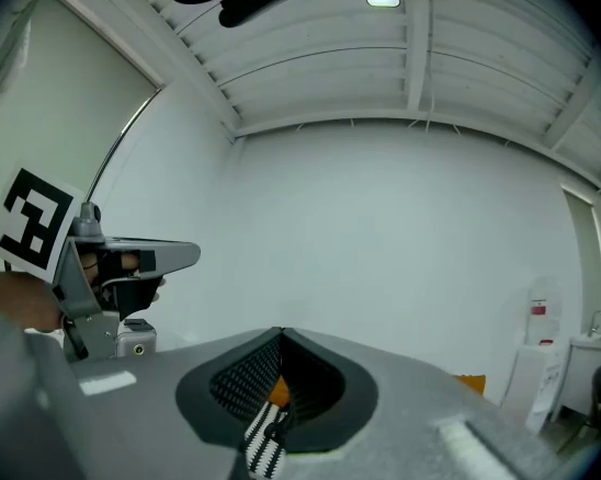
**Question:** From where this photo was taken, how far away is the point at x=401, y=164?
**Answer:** About 121 centimetres from the camera.

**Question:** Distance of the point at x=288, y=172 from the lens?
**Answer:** That's 149 centimetres.

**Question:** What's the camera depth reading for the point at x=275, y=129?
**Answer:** 176 centimetres or so.

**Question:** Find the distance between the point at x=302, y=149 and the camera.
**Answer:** Roughly 154 centimetres from the viewpoint.

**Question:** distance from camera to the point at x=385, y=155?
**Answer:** 128 centimetres.

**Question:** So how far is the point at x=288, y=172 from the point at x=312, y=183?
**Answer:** My estimate is 27 centimetres.

